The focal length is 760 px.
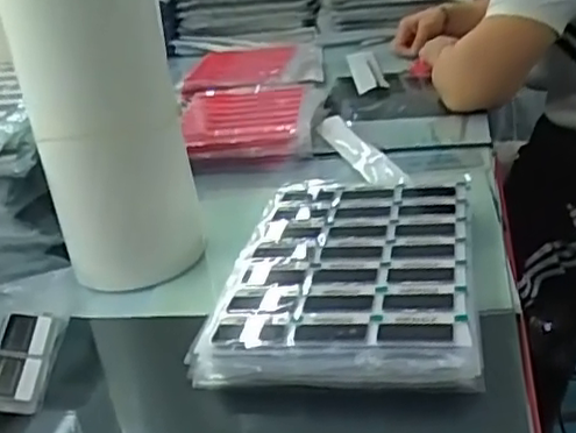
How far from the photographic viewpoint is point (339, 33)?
1.931m

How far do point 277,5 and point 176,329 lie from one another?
148.4 centimetres

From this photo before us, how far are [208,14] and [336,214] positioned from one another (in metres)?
1.362

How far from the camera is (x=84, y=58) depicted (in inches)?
31.43

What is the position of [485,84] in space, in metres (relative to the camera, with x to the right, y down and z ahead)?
(0.304, -0.203, 1.166)

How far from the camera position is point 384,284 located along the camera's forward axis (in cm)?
61.5

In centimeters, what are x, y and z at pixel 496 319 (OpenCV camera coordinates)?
(17.1, 8.5, 61.9)

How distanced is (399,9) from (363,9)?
103 mm

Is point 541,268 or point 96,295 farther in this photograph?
point 541,268

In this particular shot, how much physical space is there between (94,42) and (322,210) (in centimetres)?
28.2

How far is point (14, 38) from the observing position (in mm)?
728

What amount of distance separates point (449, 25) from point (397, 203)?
3.545 ft

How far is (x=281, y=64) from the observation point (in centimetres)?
152.2

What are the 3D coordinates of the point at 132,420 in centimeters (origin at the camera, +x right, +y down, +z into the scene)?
(-17.1, 22.4, 83.9)

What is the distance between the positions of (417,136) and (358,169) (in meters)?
0.120

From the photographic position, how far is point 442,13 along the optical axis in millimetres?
1726

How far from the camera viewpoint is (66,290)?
0.716 meters

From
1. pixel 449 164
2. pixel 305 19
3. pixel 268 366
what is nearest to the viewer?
pixel 268 366

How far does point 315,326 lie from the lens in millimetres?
569

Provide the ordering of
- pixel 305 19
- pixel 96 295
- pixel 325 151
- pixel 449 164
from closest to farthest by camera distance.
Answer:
pixel 96 295
pixel 449 164
pixel 325 151
pixel 305 19

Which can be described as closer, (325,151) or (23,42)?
(23,42)

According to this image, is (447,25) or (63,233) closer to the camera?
(63,233)

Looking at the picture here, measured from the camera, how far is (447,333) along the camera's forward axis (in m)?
0.546
